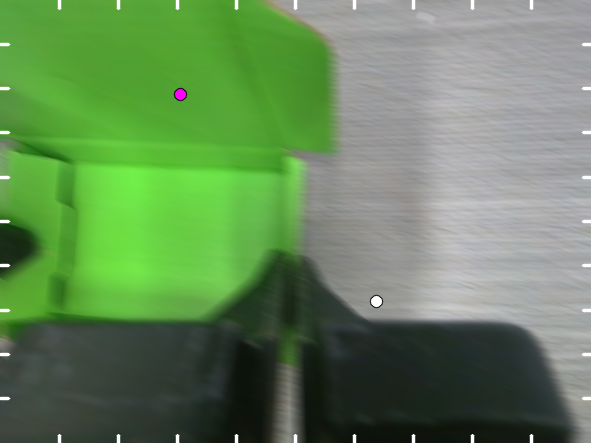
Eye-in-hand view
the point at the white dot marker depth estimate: 16.4cm
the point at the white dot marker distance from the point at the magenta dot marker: 11.7cm
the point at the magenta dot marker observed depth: 11.4cm
